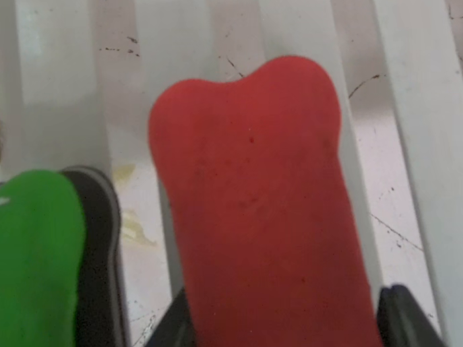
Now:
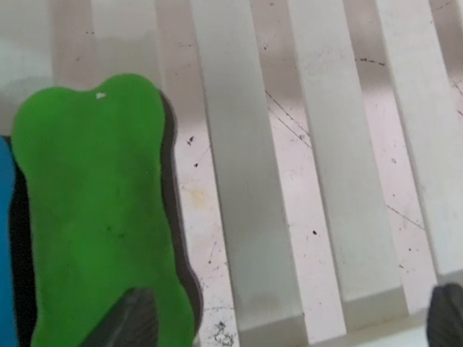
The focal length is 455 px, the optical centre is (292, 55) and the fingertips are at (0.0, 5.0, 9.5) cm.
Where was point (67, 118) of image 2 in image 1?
out of view
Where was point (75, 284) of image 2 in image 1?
out of view
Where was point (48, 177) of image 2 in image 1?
out of view
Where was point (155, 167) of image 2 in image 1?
[69, 298]
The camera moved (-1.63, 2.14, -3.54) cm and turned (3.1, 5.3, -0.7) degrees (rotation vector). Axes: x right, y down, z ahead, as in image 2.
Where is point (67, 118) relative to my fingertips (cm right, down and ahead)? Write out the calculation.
Match in image 1: out of view, so can't triangulate
Depth by eye ≈ 11.7 cm
Right of the camera = (x − centre x) × depth ÷ focal length = (67 − 292) × 11.7 ÷ 455 = -5.8 cm
Down from the camera = (y − centre y) × depth ÷ focal length = (118 − 55) × 11.7 ÷ 455 = 1.6 cm
From the fingertips = (right, down, depth) − fingertips = (-5.8, 1.6, 11.7) − (0.0, 5.0, 9.5) = (-5.8, -3.4, 2.2) cm
Would closing now pinch that exact spot? no
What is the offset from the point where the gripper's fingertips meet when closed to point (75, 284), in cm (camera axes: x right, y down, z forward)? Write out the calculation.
Match in image 1: out of view, so can't triangulate
Depth by eye ≈ 10.9 cm
Right of the camera ≈ -5.2 cm
Down from the camera ≈ 5.1 cm
From the fingertips = (right, down, depth) − fingertips = (-5.2, 5.1, 10.9) − (0.0, 5.0, 9.5) = (-5.2, 0.1, 1.4) cm
Would closing now pinch that exact spot? no
